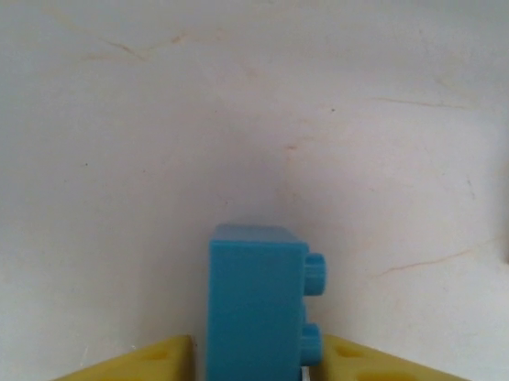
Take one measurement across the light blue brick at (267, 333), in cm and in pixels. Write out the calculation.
Physical span ≈ 2.4 cm
Edges: (207, 331), (320, 335)
Span in the image = √((320 - 207)² + (335 - 331)²) = 113 px
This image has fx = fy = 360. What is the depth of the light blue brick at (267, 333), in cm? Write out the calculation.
Depth = focal length × physical span / span in the image = 360 × 2.4 / 113 = 7.6 cm
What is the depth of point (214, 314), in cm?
7.1
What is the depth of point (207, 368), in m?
0.07
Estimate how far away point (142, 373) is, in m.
0.07
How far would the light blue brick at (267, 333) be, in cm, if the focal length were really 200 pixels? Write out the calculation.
Depth = focal length × physical span / span in the image = 200 × 2.4 / 113 = 4.2 cm
